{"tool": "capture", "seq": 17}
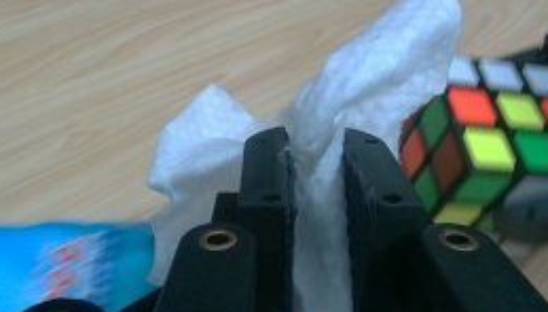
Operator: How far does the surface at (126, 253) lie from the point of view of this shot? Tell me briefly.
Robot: The surface at (126, 253) sits 15.1 centimeters from the camera.
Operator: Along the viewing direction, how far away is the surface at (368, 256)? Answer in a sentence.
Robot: Measured from the camera, the surface at (368, 256) is 7.6 centimeters away.
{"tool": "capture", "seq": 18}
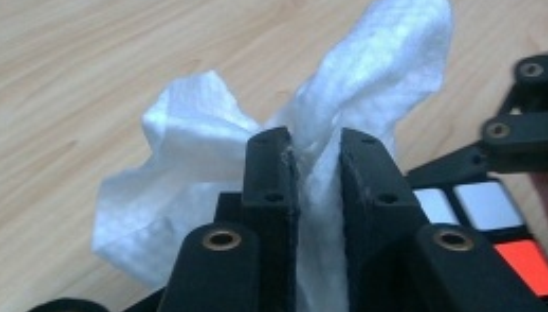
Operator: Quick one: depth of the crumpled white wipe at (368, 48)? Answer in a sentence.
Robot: The picture puts the crumpled white wipe at (368, 48) at a depth of 10.2 centimeters.
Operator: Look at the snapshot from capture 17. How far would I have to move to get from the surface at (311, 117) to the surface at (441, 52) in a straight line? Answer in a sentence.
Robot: The distance from the surface at (311, 117) to the surface at (441, 52) is 4.0 centimeters.
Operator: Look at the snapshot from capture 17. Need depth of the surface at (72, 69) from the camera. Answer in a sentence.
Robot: The camera sees the surface at (72, 69) at a depth of 29.3 centimeters.
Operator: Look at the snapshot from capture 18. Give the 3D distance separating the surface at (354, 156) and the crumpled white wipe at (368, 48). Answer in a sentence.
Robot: Going straight from the surface at (354, 156) to the crumpled white wipe at (368, 48) covers 2.7 centimeters.
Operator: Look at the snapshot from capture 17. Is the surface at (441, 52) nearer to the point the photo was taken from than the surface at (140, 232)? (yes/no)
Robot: Yes
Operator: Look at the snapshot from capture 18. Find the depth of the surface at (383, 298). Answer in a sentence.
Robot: The surface at (383, 298) lies at roughly 7.8 centimeters from the camera.
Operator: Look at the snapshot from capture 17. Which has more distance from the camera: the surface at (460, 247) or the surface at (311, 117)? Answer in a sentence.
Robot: From the camera's viewpoint, the farther of the surface at (311, 117) and the surface at (460, 247) is the surface at (311, 117).
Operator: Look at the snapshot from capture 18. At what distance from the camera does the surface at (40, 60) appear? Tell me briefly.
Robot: The surface at (40, 60) sits 29.7 centimeters from the camera.
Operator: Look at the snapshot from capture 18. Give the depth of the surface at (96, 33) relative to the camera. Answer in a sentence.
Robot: The range from the camera to the surface at (96, 33) is 31.9 centimeters.
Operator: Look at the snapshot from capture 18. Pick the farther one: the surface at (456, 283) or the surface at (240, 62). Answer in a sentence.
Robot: Of the pair the surface at (456, 283) and the surface at (240, 62), the one farther out is the surface at (240, 62).
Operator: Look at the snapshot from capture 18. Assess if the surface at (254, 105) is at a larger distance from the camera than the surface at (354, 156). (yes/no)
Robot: Yes
